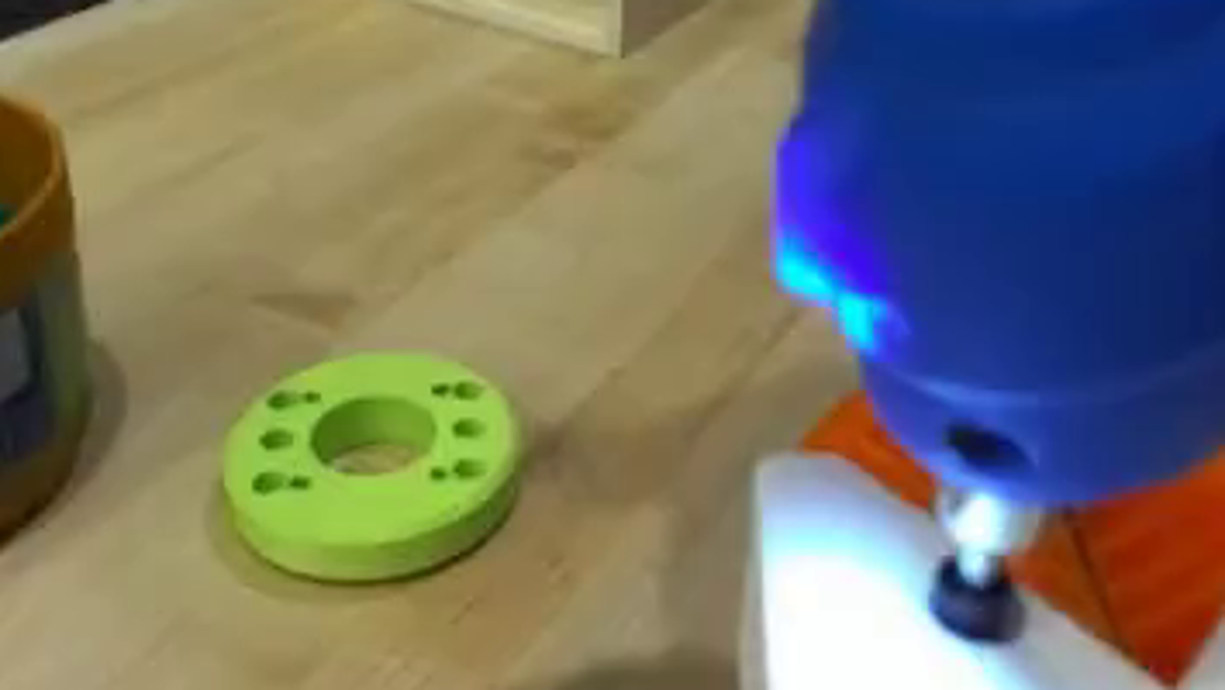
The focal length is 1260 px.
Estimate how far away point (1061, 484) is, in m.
0.131
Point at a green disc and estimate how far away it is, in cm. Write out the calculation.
Location: (374, 443)
Opposite edges: (226, 469), (515, 469)
Span in pixels = 515 − 226 = 289 px
True span ≈ 8.5 cm
Distance from the camera = focal length × true span / span in pixels = 1260 × 8.5 / 289 = 37.1 cm
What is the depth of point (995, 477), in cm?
13.1
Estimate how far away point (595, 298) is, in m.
0.490
